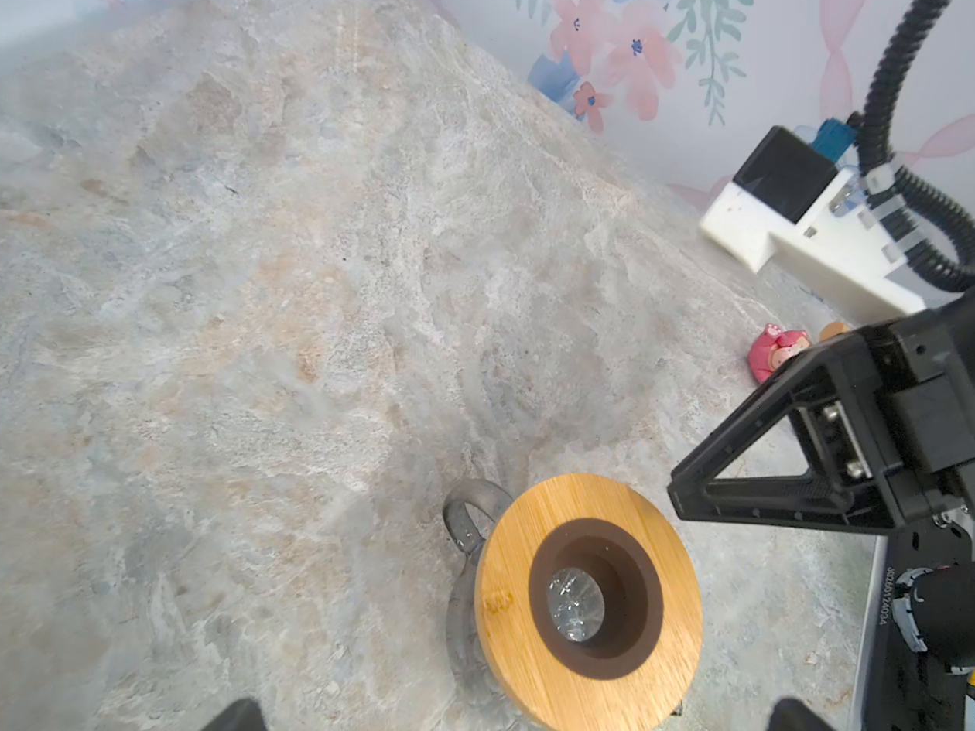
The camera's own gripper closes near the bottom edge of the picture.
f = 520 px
(1) Give the horizontal offset in the image from the fingertips to the wooden lid at (603,688). Reply in plain English.
Solution: Approximately 3.3 cm to the right.
(2) Moving forward 20 cm along where it's aimed, does the hand stay short of the wooden lid at (603,688)? (yes/no)
Solution: no
